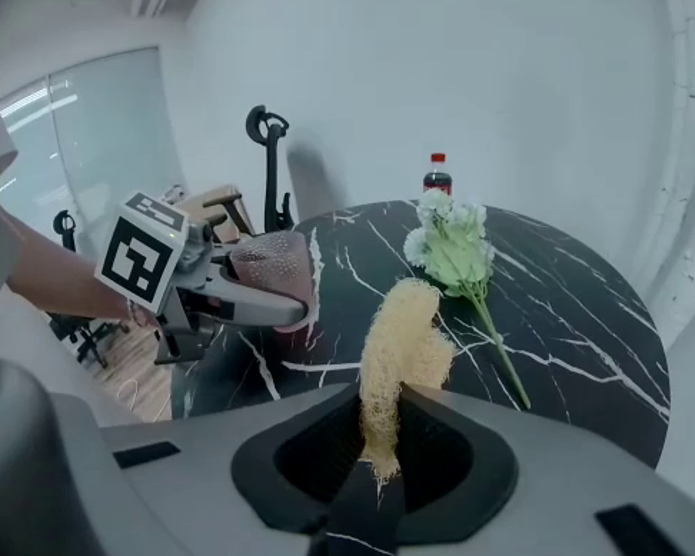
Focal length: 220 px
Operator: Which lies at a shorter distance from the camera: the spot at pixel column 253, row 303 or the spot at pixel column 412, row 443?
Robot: spot at pixel column 412, row 443
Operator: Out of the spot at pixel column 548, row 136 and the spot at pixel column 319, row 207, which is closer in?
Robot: spot at pixel column 548, row 136
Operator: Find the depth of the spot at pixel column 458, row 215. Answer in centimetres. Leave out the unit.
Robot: 26.8
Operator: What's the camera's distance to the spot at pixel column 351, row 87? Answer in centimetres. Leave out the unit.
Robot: 76.4
